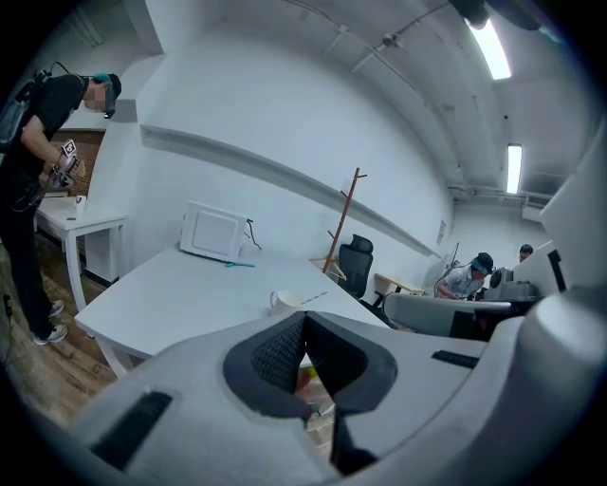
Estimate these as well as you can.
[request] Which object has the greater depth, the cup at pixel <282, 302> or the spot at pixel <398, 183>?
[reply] the spot at pixel <398, 183>
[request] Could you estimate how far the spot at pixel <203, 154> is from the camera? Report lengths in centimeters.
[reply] 93.7 cm
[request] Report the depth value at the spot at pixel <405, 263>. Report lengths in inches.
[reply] 87.6 in
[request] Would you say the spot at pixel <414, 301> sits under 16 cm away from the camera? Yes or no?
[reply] yes
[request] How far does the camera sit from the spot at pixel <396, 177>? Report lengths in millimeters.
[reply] 1599 mm
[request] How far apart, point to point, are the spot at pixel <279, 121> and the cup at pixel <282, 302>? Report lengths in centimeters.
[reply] 134.2 cm
